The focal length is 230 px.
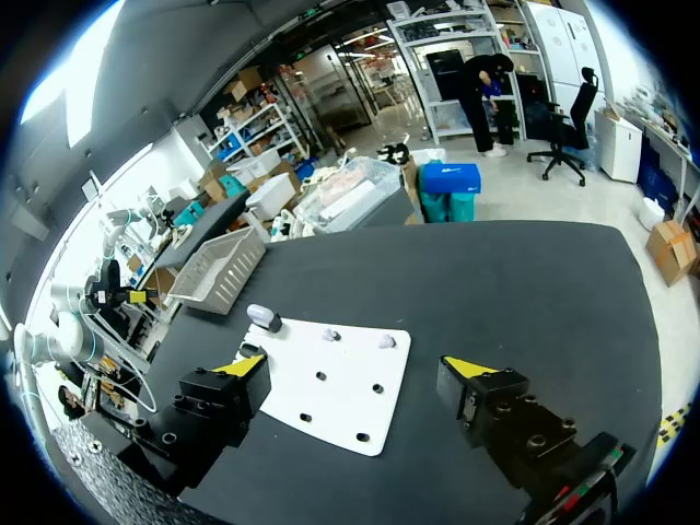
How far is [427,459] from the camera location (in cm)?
17.2

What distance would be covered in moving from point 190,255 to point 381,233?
1.213 meters

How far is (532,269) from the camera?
257 millimetres

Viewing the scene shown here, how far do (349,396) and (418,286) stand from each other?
18.1 cm

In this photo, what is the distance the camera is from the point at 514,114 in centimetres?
174.4

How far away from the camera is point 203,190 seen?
3.458 metres

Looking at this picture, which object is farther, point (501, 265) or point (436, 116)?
point (436, 116)

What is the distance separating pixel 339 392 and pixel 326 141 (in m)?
4.102

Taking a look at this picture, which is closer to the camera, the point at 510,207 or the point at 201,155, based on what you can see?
the point at 510,207

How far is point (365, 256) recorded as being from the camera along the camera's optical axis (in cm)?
41.7

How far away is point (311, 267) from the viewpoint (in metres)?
0.464

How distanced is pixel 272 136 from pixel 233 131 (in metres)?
0.770

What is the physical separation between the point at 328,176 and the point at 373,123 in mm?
4036

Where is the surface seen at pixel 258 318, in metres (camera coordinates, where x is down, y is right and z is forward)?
(0.070, -0.152, 0.339)

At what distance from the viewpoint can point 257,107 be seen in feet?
8.715

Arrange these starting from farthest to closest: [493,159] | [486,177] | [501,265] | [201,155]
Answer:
[201,155] > [493,159] > [486,177] > [501,265]

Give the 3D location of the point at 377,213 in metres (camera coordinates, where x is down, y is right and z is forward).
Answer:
(-0.206, 0.078, 0.761)

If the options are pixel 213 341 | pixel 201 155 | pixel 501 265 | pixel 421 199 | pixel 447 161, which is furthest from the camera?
pixel 201 155

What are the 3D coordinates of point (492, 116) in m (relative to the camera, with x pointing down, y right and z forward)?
(-1.894, 1.648, 1.907)

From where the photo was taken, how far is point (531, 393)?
6.60 inches

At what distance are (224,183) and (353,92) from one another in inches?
140.70

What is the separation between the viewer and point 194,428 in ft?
0.141
